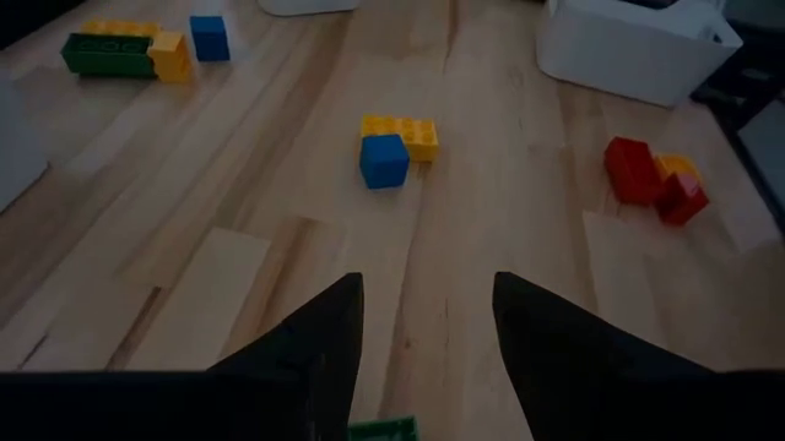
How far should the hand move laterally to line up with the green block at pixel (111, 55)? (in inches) left 9.9 inches
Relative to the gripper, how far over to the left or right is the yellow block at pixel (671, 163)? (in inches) right 9.5 inches
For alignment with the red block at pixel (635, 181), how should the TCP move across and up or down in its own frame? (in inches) right 7.6 inches / down 1.0 inches
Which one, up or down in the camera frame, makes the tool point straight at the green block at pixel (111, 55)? up
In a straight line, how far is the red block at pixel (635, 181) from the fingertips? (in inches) about 12.0 inches
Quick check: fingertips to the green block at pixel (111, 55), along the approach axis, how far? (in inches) about 10.3 inches
